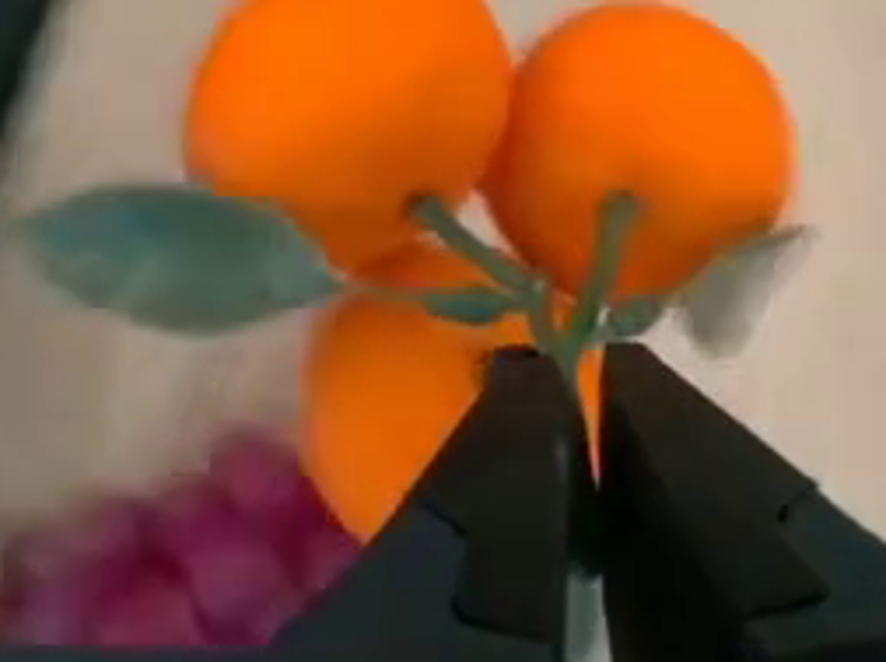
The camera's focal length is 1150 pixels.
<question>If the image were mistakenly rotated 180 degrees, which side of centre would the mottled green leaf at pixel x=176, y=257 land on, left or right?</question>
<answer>right</answer>
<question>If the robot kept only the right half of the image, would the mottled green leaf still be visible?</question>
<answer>no</answer>
